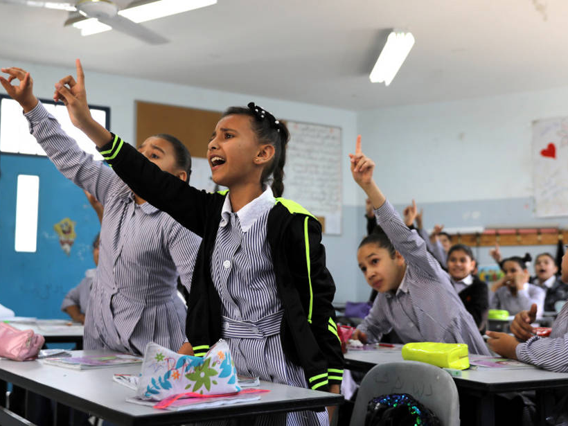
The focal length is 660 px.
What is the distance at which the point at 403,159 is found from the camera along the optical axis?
7.59m

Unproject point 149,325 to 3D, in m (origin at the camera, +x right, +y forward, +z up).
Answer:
(-0.45, 2.21, -0.38)

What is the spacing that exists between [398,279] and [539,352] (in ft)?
2.74

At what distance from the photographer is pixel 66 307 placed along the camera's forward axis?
16.1ft

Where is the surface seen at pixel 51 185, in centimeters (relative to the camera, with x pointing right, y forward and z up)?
(-218, 626, 26)

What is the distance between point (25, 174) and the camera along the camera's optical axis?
6183 millimetres

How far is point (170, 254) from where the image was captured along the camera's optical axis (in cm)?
219

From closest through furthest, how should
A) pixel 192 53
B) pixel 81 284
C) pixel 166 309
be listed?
pixel 166 309, pixel 81 284, pixel 192 53

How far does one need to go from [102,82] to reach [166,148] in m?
4.56

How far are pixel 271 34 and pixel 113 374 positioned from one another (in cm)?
419

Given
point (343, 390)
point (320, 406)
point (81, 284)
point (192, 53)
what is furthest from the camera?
point (192, 53)

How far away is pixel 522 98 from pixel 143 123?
155 inches

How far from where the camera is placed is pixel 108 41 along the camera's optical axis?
5624 millimetres

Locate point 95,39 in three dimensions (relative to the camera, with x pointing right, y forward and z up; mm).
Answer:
(-1571, 5566, 1447)

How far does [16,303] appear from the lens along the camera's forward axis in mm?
6047

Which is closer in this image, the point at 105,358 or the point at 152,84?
the point at 105,358

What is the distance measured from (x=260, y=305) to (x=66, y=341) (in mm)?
2018

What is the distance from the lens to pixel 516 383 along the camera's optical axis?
1.88 meters

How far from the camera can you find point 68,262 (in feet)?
20.6

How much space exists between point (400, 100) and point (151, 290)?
18.5ft

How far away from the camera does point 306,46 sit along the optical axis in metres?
5.70

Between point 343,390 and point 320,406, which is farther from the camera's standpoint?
point 343,390

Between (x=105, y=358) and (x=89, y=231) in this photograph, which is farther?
(x=89, y=231)
